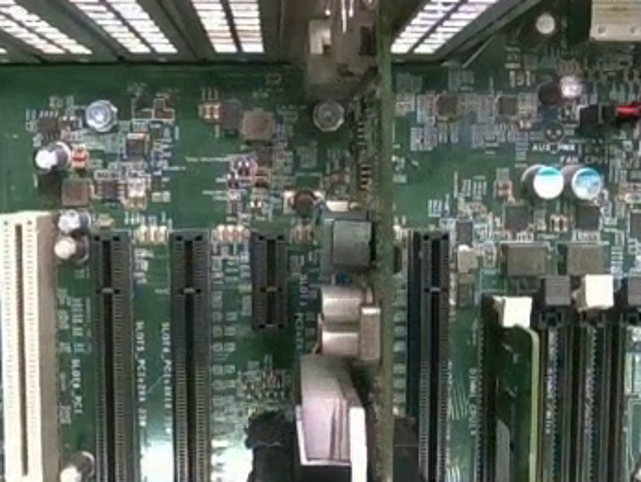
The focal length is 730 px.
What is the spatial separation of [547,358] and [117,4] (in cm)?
13.7

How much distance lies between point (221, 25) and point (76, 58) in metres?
0.055

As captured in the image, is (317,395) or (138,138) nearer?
(317,395)

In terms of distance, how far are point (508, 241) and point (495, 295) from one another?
1.5 cm

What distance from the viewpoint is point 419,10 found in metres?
0.125

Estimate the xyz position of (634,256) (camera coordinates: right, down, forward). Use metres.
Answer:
(0.083, 0.004, 0.195)

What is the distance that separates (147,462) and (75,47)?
0.107 metres

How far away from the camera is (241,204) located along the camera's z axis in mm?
189

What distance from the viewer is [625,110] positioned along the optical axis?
17.4 centimetres

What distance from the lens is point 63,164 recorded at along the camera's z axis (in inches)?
7.19

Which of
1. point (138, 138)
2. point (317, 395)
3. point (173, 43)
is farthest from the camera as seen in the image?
point (138, 138)

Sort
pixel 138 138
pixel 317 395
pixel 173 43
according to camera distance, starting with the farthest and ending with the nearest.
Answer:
pixel 138 138 > pixel 173 43 > pixel 317 395

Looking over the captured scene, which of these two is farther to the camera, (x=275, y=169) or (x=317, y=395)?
(x=275, y=169)

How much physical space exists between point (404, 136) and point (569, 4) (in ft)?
0.169

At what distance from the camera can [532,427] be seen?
165 mm

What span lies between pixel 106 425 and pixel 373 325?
9.7 centimetres

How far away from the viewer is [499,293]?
0.194 meters

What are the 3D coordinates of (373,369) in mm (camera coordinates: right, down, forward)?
(9, 22, 127)

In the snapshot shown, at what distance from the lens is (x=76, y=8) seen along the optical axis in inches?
4.91

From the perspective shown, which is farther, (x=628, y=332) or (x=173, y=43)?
(x=628, y=332)

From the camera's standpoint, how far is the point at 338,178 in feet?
0.621

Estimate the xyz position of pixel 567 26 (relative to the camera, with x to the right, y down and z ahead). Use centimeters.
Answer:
(6.2, -5.4, 18.5)

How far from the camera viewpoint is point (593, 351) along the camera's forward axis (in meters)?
0.195
